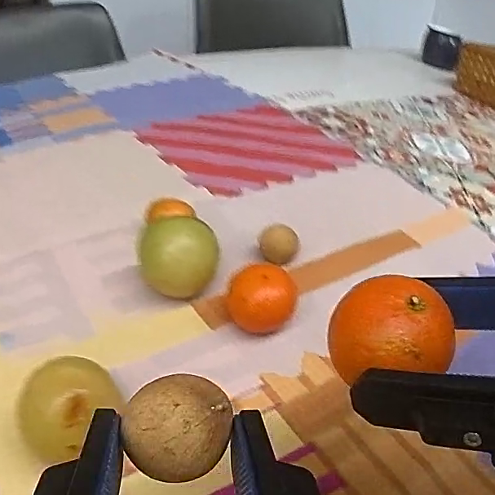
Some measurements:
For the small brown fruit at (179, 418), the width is 0.026 m.
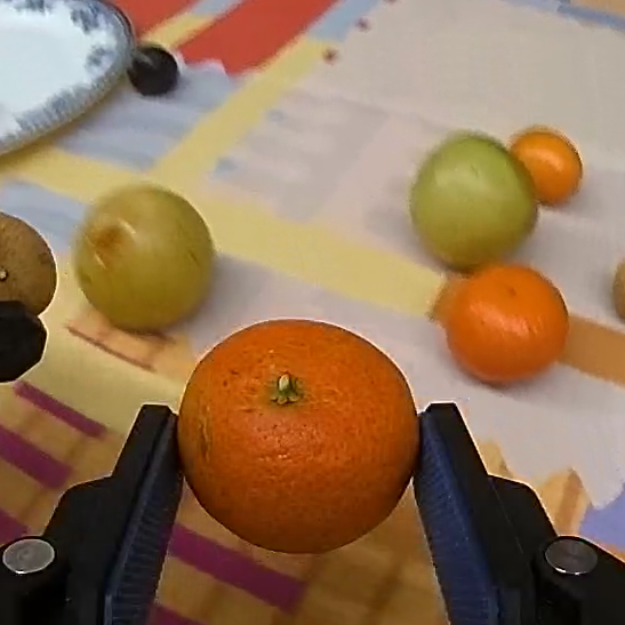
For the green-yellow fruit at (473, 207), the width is 0.046 m.
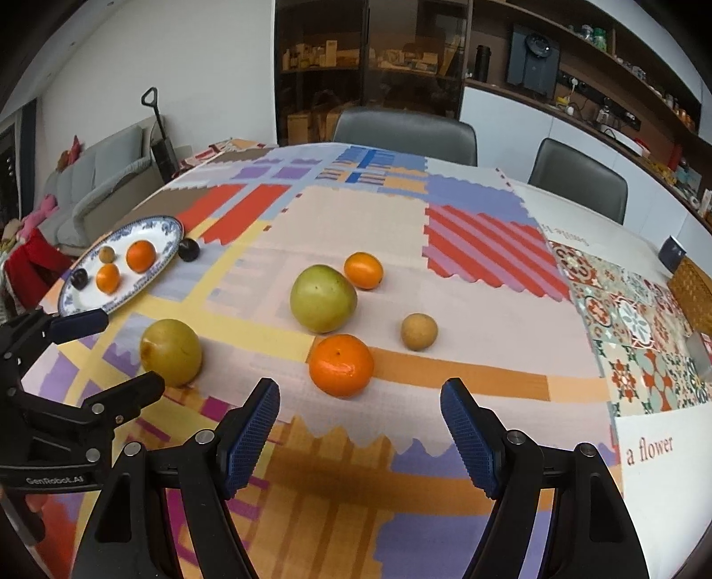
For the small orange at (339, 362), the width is 0.039 m.
